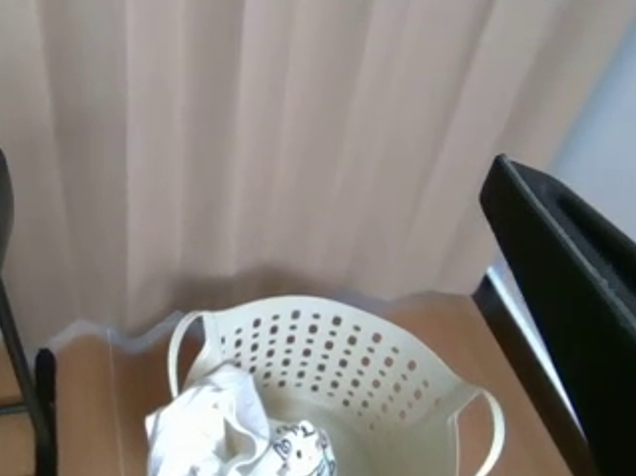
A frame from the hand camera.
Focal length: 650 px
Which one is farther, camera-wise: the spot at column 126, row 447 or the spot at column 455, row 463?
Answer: the spot at column 126, row 447
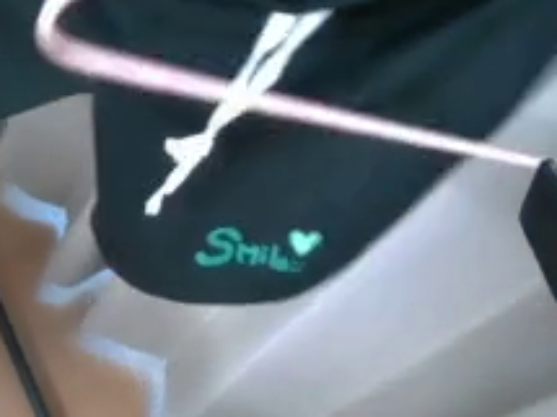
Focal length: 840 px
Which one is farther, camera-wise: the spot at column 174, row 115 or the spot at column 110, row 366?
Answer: the spot at column 110, row 366
